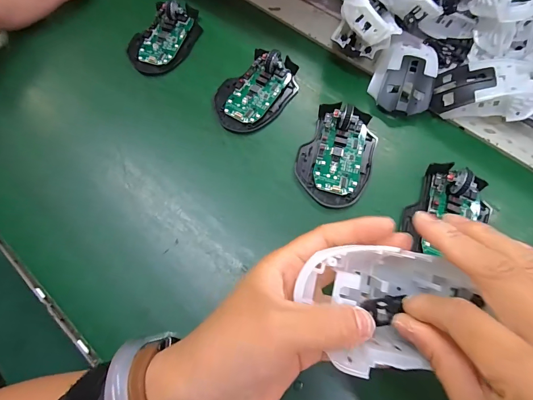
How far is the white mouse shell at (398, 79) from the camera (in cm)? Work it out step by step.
Edge pixels: (403, 41), (403, 115)
Physical span ≈ 8.3 cm
Apparent span = 115 - 41 = 74 px
Focal length ≈ 320 px
Depth = focal length · physical span / apparent span = 320 · 8.3 / 74 = 35.9 cm
